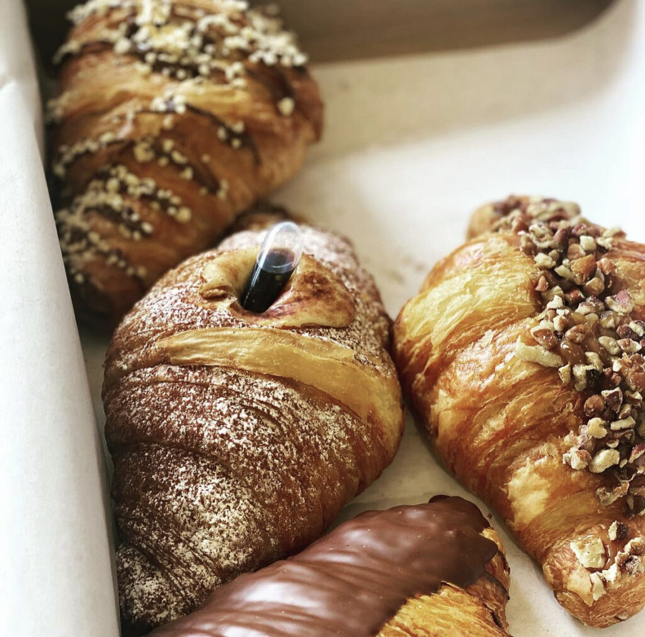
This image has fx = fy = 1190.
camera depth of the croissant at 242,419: 330 mm
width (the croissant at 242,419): 82 mm
